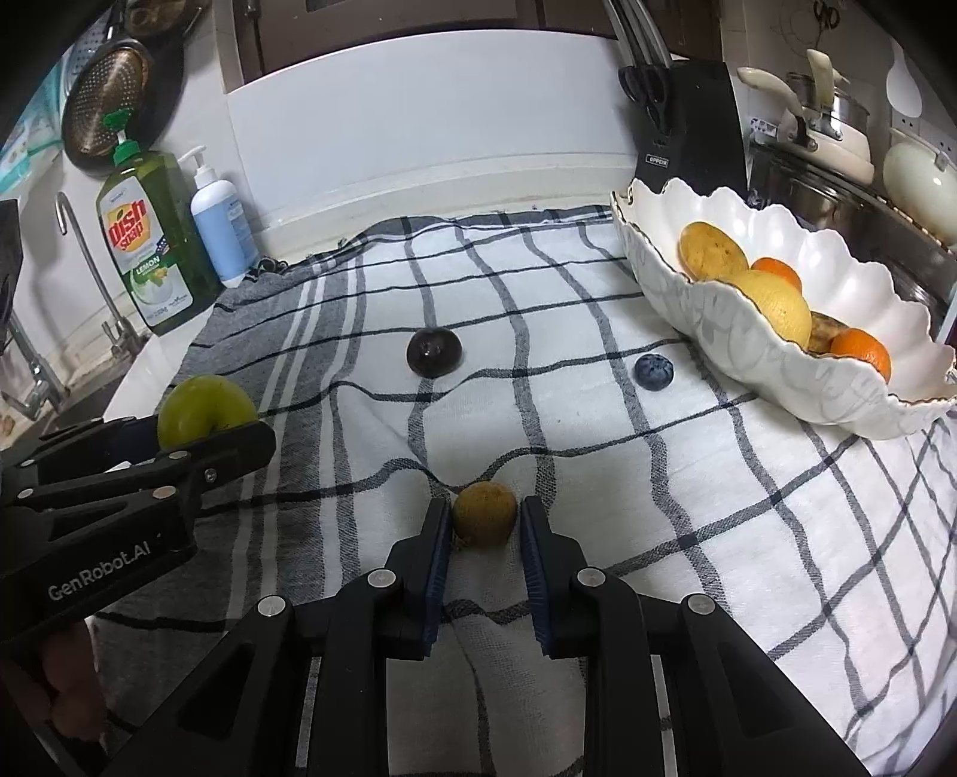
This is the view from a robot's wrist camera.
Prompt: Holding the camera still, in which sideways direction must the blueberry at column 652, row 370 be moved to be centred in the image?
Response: Left.

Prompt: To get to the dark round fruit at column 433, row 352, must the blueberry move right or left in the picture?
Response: Left.

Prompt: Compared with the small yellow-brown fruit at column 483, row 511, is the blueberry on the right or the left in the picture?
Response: Right.

